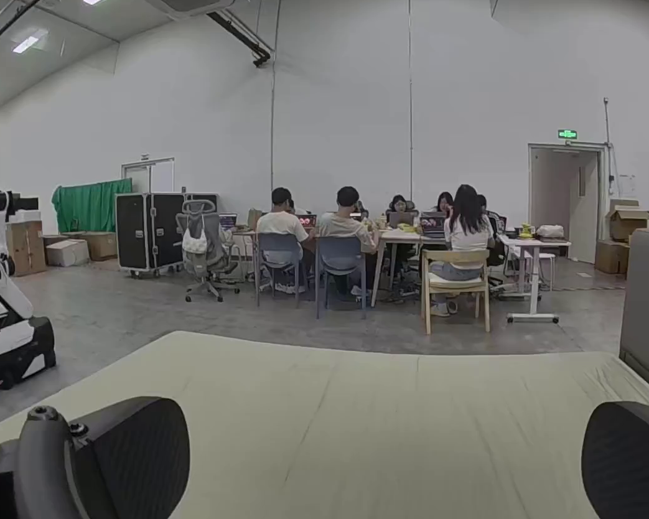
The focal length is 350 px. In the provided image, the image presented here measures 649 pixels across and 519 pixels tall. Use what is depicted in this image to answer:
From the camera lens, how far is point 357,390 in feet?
3.62

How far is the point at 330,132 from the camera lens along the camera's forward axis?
19.836 ft

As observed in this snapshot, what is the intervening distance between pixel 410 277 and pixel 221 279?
8.479 ft

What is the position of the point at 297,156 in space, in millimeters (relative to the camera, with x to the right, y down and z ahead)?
(-522, -1862, 6285)

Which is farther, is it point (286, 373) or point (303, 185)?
point (303, 185)

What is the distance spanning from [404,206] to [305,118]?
279.4 centimetres

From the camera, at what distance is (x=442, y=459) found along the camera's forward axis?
723 mm

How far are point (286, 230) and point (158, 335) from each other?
1614mm

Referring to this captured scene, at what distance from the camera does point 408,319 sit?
10.754 feet

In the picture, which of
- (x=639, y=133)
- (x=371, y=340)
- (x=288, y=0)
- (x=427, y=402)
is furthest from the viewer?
(x=288, y=0)

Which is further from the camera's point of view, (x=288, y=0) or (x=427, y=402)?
(x=288, y=0)

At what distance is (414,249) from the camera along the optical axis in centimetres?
458.3

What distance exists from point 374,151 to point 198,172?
365.8 centimetres

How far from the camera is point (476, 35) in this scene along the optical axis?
16.389 feet

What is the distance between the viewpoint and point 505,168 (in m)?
5.26

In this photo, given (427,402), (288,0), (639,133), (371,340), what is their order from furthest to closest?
(288,0), (639,133), (371,340), (427,402)

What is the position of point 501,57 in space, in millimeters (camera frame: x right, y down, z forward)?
(2986, -3546, 4936)

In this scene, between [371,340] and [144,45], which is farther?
[144,45]

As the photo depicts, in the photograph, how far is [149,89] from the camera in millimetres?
7095

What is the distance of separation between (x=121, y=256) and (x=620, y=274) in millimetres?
7903

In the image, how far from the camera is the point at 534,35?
183.54 inches

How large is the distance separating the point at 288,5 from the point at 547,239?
6489mm

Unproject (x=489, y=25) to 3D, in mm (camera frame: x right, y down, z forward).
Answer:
(2794, -4193, 4885)
